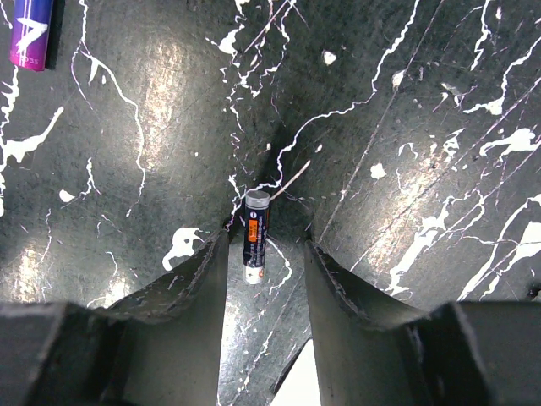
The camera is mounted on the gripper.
Is the gripper lined up with the orange label seen at (252, 224) to within 2.8 cm? Answer yes or no.
yes

Estimate the distance from the camera to the orange label seen at (252, 224). Measure in centimeters.
13.8

Sideways adjustment for the purple battery seen at (21, 51)? Measure in centimeters.
left 8.6

Distance the end effector must still advance to draw level with the purple battery seen at (21, 51)? Measure in centimeters.
3.4

